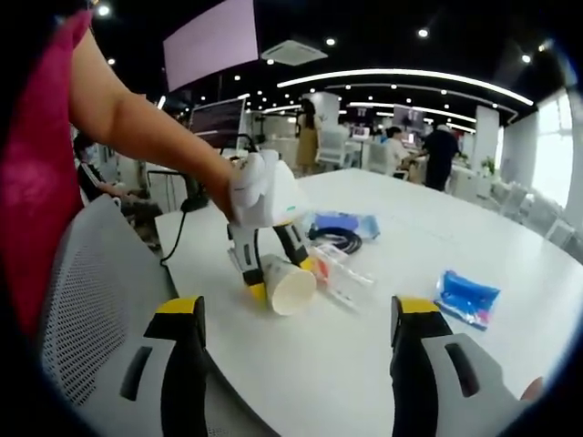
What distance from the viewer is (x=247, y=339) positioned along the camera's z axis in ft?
0.675

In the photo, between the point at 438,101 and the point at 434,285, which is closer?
the point at 434,285

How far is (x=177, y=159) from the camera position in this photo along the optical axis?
0.195m

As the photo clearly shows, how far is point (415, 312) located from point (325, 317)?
7.47 inches

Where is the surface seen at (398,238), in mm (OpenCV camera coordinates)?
(256, 61, 433)

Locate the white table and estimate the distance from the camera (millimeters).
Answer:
(401, 273), 319 millimeters

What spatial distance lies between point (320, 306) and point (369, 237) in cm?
22.1

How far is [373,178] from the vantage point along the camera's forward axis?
39.54 inches

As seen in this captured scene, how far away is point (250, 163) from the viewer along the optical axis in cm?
15.6

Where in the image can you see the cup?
(290, 288)

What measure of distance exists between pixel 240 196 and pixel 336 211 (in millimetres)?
451

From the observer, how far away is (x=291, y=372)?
0.540 ft

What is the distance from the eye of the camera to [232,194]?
0.564 ft

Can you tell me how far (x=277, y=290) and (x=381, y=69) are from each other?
15.374 ft

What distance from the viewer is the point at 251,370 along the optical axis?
0.163m

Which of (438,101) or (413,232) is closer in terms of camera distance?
(413,232)

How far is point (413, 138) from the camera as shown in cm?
276.5

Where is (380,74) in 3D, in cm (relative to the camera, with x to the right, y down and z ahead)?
(217.1, -362.8, 365.4)

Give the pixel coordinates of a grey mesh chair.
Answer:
[87,273]

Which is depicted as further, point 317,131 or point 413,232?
point 317,131
